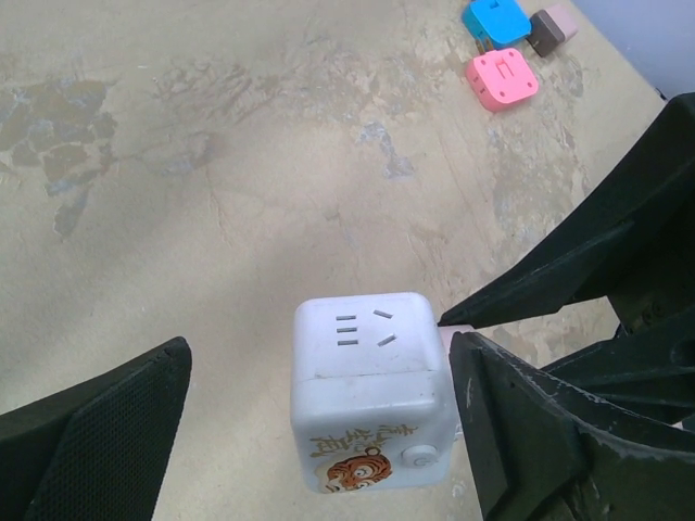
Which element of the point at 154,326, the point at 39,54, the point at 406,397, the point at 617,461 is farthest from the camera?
the point at 39,54

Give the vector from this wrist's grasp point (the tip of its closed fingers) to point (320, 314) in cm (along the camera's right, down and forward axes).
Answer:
(-0.4, -0.5, 3.4)

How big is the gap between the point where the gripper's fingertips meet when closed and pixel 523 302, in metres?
0.091

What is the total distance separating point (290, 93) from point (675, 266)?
0.989 ft

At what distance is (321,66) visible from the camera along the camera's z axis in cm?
39.6

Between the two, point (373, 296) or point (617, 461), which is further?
point (373, 296)

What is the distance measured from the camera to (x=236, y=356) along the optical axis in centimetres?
30.5

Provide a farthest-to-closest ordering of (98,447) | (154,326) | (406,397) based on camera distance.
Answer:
(154,326)
(406,397)
(98,447)

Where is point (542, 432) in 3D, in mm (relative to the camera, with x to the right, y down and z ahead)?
(40, 35, 94)

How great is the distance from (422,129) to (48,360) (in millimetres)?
330

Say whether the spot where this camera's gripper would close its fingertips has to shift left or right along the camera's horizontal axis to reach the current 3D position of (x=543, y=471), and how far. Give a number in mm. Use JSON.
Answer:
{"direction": "right", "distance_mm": 46}

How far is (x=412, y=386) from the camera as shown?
15.6 centimetres

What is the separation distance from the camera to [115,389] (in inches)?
3.97

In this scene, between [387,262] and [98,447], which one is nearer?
[98,447]

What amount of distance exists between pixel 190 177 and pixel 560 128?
369 millimetres

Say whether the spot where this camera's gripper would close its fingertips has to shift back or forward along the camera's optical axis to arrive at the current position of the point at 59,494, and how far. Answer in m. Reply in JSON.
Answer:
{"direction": "back", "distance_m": 0.067}

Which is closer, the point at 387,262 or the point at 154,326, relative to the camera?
the point at 154,326

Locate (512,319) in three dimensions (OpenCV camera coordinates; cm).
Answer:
(7.3, 2.6, 20.4)

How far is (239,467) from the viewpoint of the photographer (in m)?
0.287

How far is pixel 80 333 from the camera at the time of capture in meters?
0.279

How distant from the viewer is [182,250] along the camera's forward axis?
314 millimetres

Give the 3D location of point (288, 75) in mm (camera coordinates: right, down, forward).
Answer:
(-48, -151, 382)

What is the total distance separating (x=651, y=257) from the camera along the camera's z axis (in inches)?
6.97

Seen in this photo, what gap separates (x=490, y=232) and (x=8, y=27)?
0.390m

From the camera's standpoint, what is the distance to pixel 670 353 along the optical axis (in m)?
0.138

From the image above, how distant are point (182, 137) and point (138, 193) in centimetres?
5.4

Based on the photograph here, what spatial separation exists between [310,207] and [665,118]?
245 millimetres
